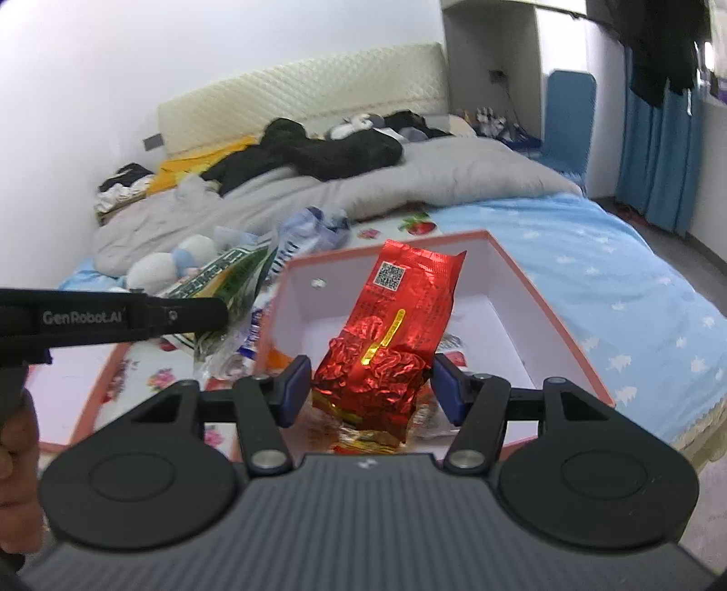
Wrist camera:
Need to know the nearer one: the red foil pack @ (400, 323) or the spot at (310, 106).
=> the red foil pack @ (400, 323)
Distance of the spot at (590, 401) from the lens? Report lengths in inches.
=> approximately 2.8 inches
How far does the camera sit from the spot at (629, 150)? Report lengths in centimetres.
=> approximately 159.5 centimetres
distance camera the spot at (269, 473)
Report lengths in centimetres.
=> approximately 5.3 centimetres
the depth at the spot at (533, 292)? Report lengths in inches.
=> approximately 13.1 inches
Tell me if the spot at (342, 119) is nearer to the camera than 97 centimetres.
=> no
